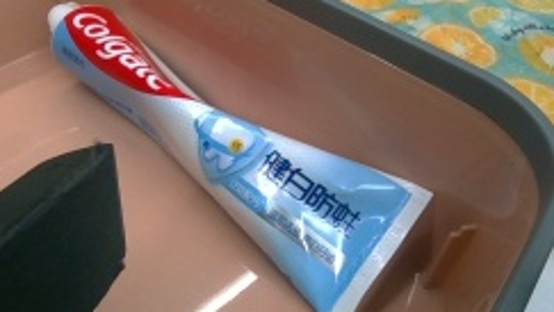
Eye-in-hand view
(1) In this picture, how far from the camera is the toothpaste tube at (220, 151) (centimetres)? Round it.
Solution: 19 cm
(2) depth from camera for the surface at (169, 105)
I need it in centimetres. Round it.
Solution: 20 cm
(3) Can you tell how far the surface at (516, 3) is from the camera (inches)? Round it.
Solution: 14 in
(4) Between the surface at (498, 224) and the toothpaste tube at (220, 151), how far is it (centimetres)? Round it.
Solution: 10 cm
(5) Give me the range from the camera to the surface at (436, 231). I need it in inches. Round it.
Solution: 7 in
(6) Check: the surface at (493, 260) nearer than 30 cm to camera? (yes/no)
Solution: yes
